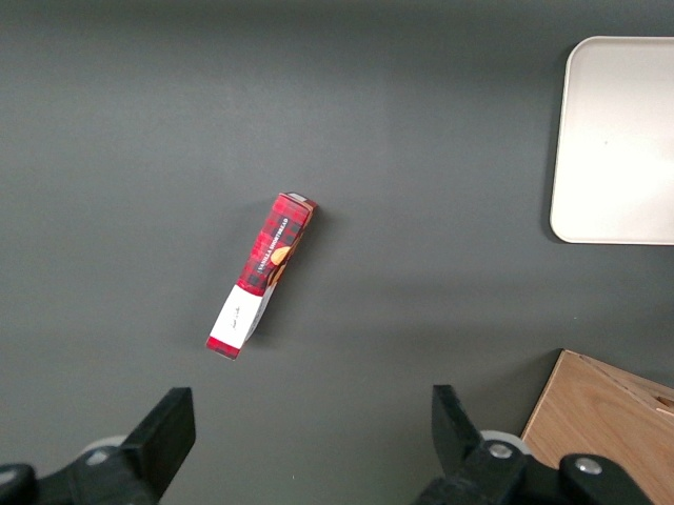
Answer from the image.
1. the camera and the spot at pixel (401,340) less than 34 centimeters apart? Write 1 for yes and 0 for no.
0
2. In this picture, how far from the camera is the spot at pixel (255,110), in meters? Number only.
0.537
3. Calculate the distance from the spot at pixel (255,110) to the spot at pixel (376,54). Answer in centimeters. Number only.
17.4
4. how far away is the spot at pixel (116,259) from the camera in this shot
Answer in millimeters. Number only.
565
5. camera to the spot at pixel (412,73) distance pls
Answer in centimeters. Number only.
53.2
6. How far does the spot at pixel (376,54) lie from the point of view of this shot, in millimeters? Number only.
528
